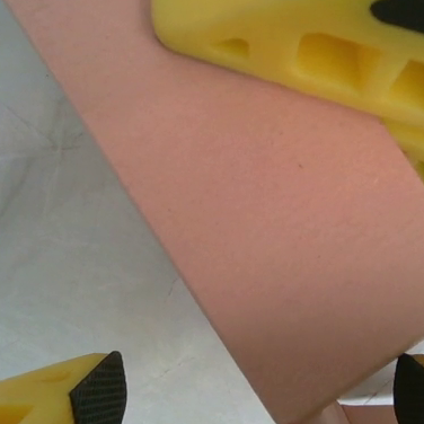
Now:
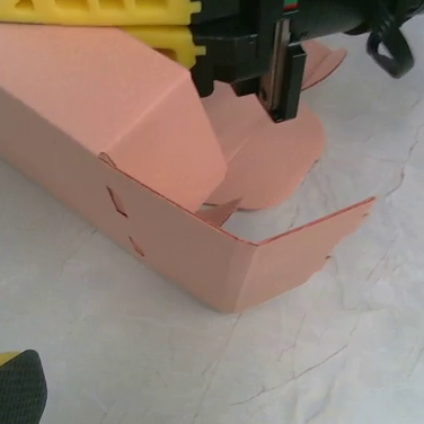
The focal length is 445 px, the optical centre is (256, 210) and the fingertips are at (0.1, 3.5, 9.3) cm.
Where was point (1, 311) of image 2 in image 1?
[95, 322]
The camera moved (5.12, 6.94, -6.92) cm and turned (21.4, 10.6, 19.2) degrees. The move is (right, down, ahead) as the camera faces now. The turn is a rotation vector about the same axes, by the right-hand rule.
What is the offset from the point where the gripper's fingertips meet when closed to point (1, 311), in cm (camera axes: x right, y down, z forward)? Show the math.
Match in image 1: (95, 322)
Lens distortion: small
Corrected for the turn = (95, 322) rotated by (-21.4, -10.6, -19.2) degrees = (40, 633)
Disparity in y = 633 - 311 = 322 px
Pixels from centre = 633 - 210 = 423 px
Depth = (focal length * move down - pixels from centre * move ahead) / disparity = (445 * 6.94 - 423 * (-6.92)) / 322 = (3088.3 - (-2927.16)) / 322 = 6015.46 / 322 = 18.7 cm
Right of the camera = (x - centre x) * depth / focal length = (1 - 256) * 18.7 / 445 = -10.7 cm
Down from the camera = (y - centre y) * depth / focal length = (311 - 210) * 18.7 / 445 = 4.2 cm
Offset = (right, down, depth) - fingertips = (-10.7, 4.2, 18.7) - (0.1, 3.5, 9.3) = (-10.8, 0.7, 9.4) cm
Would closing now pinch that exact spot? no
